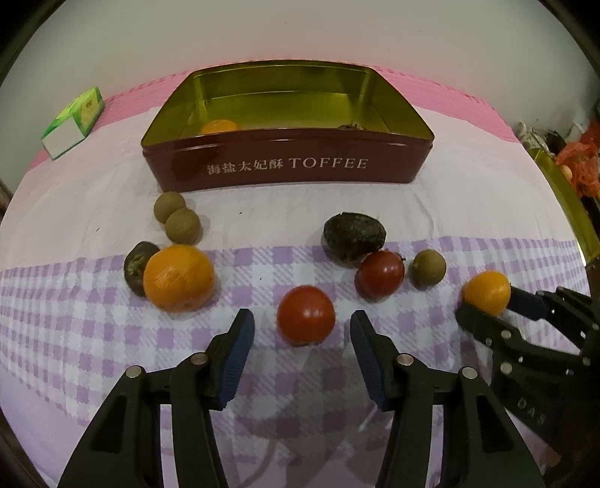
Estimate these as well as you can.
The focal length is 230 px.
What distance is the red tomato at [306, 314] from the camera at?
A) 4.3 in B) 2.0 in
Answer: A)
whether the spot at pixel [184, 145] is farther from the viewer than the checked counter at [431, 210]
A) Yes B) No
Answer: B)
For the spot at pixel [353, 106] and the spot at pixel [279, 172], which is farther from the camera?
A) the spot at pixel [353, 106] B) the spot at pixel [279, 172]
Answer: A)
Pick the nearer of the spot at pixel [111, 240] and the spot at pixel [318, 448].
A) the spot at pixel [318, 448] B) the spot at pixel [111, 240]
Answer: A)
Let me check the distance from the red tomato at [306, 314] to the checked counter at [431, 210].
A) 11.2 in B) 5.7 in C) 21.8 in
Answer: B)
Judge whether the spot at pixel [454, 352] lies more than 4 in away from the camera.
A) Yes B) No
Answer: A)
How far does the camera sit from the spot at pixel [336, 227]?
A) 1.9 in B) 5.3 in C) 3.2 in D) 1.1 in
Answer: B)
